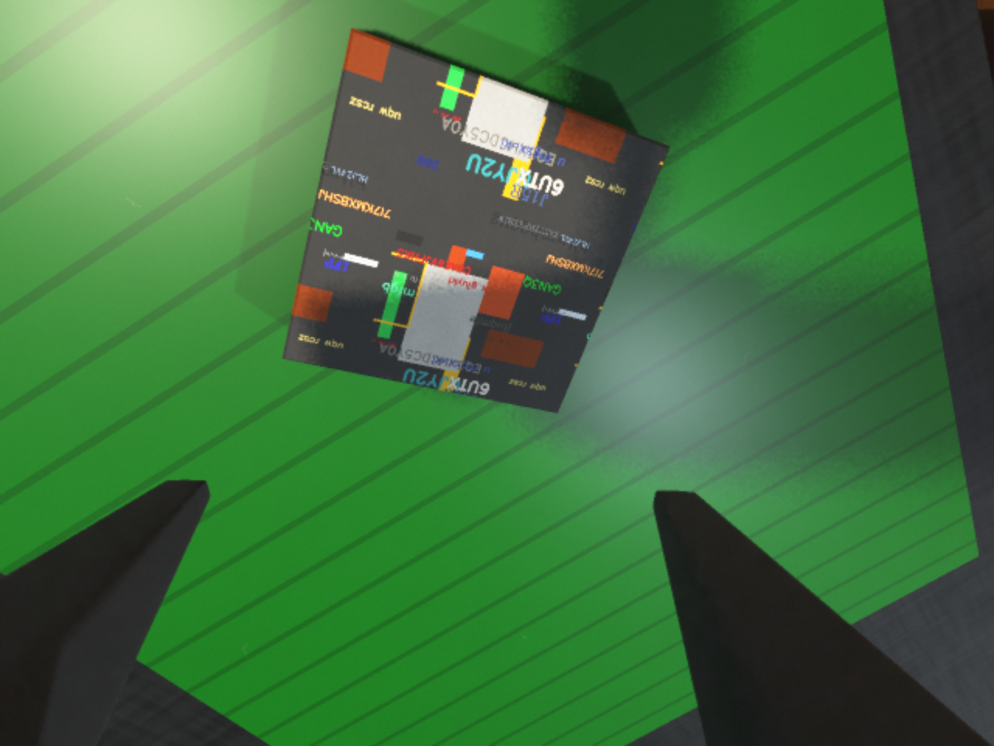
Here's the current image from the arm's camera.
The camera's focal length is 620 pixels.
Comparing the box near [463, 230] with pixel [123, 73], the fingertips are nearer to the box.
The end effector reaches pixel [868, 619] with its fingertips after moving 217 millimeters to the right, 229 millimeters down and 158 millimeters forward.
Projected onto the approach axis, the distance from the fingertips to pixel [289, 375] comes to 107 millimeters.
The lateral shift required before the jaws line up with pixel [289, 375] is 61 millimeters to the left.
